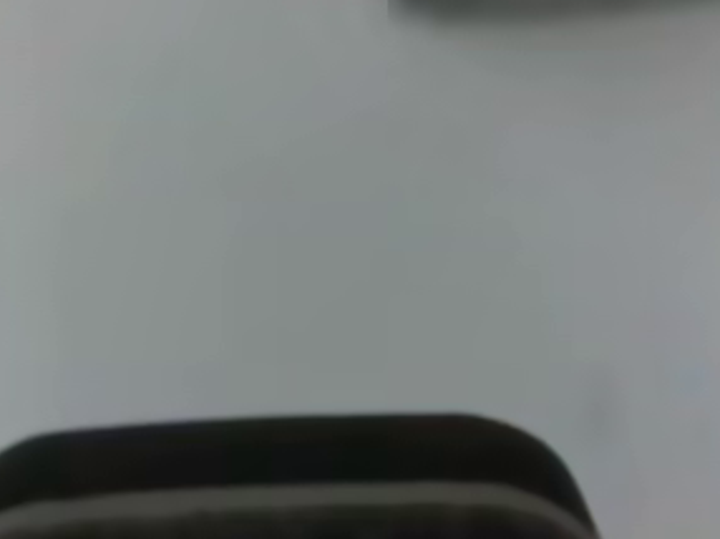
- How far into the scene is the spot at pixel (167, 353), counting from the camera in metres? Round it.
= 0.25
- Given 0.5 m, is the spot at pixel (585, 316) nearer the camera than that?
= yes
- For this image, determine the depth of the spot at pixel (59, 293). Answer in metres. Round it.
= 0.24
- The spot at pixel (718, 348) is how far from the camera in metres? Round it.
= 0.27
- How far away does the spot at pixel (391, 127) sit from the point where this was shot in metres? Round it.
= 0.25
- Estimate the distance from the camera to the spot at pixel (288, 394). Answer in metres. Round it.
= 0.25
